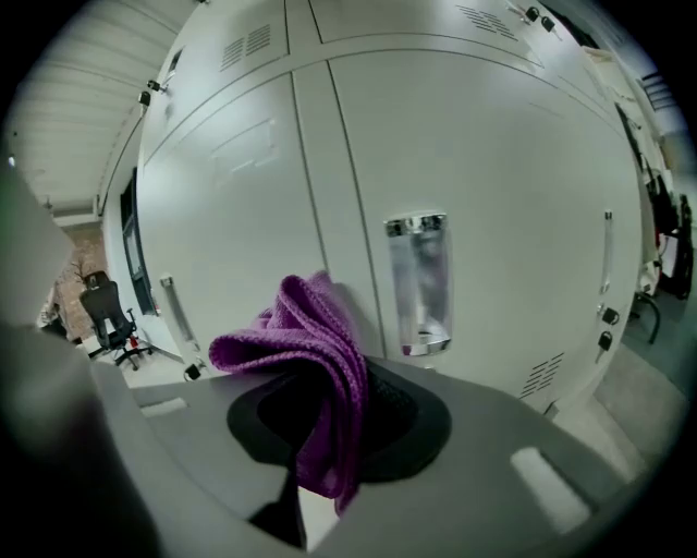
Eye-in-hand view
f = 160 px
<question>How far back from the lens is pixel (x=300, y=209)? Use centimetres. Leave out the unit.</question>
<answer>11.3</answer>
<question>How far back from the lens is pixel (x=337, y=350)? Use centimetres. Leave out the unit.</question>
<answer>8.5</answer>
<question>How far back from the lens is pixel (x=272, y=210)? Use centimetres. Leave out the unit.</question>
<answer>11.6</answer>
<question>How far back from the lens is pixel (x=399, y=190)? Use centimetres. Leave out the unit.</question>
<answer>10.1</answer>
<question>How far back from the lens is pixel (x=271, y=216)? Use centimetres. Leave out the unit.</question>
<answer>11.7</answer>
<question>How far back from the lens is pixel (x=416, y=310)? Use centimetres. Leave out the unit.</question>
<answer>12.1</answer>
